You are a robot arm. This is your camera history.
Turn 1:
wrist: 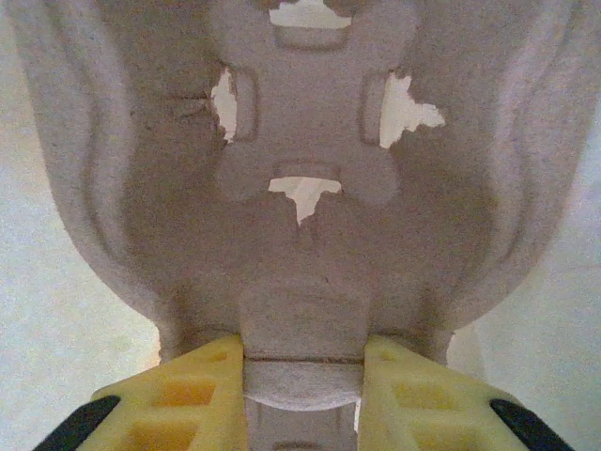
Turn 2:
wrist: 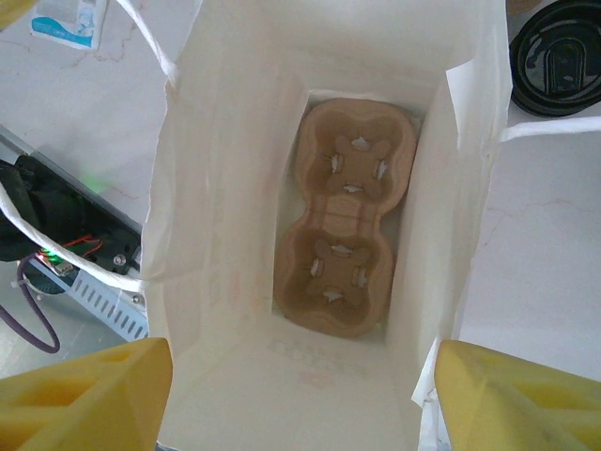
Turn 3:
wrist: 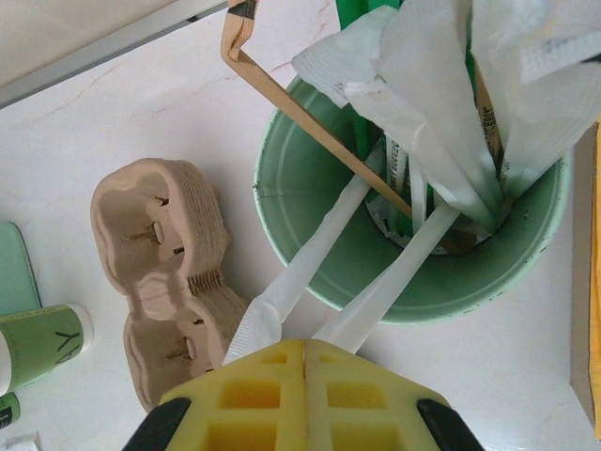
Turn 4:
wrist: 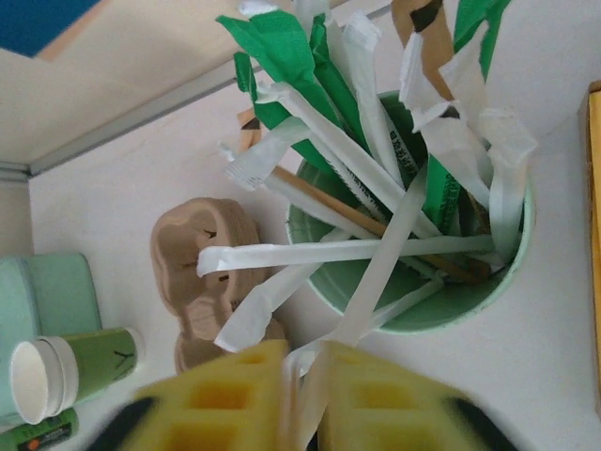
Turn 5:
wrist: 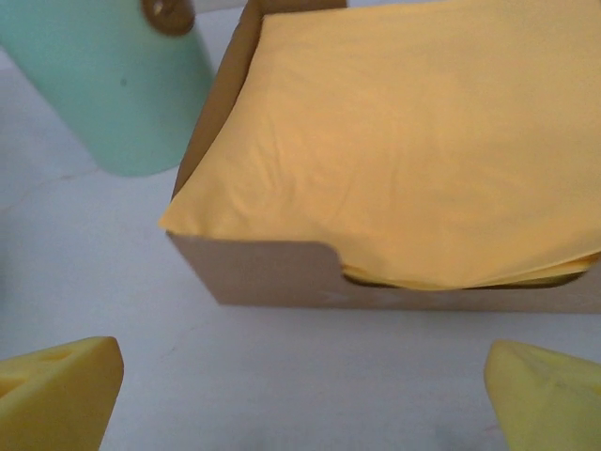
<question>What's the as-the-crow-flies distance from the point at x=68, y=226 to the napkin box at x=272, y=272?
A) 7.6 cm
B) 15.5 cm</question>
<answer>B</answer>
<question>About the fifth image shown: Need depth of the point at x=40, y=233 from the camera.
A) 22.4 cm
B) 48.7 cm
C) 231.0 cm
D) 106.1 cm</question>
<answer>A</answer>
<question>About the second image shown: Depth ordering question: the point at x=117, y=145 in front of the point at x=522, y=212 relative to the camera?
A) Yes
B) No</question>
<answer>B</answer>
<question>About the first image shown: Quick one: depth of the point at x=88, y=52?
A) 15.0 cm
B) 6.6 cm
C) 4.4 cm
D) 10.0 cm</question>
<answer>B</answer>
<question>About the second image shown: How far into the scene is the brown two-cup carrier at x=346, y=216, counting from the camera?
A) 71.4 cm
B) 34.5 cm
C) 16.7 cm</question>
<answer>B</answer>
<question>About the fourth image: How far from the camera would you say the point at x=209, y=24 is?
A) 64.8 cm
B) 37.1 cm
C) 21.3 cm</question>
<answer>B</answer>
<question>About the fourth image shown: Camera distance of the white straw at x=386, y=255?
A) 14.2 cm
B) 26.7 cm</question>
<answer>A</answer>
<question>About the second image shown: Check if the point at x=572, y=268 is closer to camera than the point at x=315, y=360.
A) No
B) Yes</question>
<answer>A</answer>
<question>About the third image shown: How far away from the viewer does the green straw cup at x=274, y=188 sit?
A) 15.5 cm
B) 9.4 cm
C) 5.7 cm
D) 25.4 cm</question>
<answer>A</answer>
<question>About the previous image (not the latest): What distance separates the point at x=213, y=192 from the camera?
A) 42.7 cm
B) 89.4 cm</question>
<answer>A</answer>
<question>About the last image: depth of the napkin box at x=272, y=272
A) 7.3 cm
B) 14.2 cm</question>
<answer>B</answer>
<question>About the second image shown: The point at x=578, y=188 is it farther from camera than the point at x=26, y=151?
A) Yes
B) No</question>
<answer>B</answer>
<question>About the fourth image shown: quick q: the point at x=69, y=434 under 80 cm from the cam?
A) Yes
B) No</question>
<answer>A</answer>
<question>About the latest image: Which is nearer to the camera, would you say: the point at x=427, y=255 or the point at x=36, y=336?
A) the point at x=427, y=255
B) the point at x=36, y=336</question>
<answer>A</answer>
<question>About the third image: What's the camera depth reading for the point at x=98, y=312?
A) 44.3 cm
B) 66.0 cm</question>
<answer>A</answer>
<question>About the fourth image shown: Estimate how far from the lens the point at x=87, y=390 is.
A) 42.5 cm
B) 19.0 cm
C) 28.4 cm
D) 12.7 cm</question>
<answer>A</answer>
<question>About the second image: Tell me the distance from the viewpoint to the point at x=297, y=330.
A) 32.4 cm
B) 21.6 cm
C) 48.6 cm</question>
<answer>A</answer>
